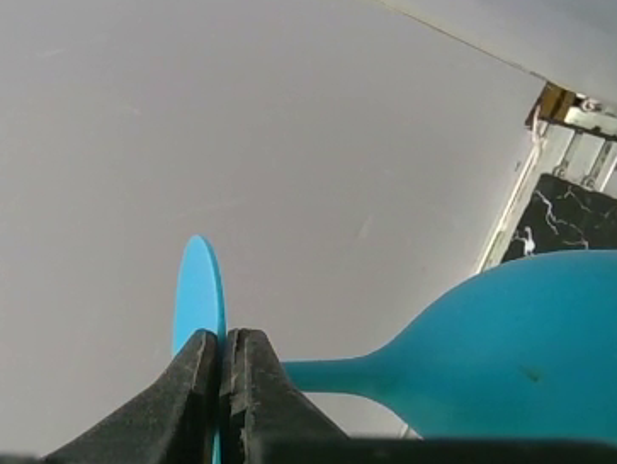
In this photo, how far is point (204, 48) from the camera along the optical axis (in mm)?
431

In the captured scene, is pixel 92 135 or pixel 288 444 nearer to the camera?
pixel 288 444

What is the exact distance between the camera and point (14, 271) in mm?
429

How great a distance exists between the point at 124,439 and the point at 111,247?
39.1 centimetres

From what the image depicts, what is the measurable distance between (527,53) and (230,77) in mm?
187

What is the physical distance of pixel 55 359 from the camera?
46.5 centimetres

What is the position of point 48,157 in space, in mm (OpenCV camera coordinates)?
(-164, -47, 412)

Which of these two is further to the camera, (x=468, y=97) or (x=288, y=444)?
(x=468, y=97)

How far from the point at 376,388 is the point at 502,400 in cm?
3.1

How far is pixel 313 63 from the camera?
0.47 m

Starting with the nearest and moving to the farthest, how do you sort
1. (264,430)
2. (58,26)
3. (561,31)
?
1. (264,430)
2. (561,31)
3. (58,26)

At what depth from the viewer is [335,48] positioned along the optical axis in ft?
1.55

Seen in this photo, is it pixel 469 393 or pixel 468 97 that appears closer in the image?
pixel 469 393

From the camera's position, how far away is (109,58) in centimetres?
40.7

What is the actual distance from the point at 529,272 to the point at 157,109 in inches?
11.89

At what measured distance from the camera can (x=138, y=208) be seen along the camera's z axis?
17.82 inches

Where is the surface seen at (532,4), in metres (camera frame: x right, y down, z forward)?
(0.079, -0.080, 0.245)

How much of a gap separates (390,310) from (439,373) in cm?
41.6

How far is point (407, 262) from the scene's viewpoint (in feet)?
1.89

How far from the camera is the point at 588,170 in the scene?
52.6 cm

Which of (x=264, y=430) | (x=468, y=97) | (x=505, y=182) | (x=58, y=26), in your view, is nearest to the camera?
(x=264, y=430)

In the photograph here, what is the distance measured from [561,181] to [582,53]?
23.1 cm

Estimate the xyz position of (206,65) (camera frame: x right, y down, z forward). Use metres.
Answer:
(-0.067, -0.108, 0.436)
